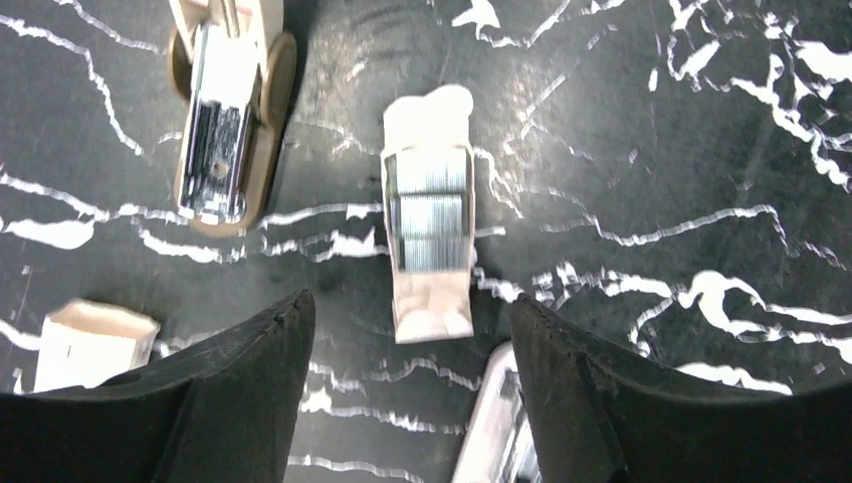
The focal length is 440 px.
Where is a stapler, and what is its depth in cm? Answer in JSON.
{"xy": [427, 153], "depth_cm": 13.4}
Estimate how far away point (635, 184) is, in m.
0.154
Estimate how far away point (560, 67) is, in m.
0.141
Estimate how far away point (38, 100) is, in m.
0.135
